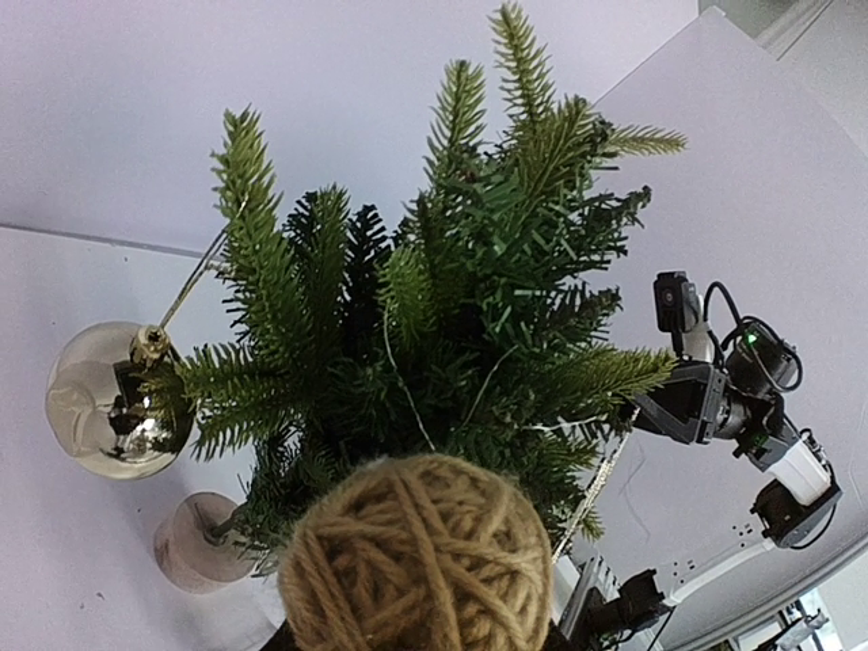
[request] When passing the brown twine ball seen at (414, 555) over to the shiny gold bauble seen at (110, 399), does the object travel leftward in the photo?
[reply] yes
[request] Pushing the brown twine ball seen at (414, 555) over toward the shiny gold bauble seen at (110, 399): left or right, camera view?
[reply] left
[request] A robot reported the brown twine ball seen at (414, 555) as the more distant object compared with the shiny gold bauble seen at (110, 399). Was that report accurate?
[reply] no
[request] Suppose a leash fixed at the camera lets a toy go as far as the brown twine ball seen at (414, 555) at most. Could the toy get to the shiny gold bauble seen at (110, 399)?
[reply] no
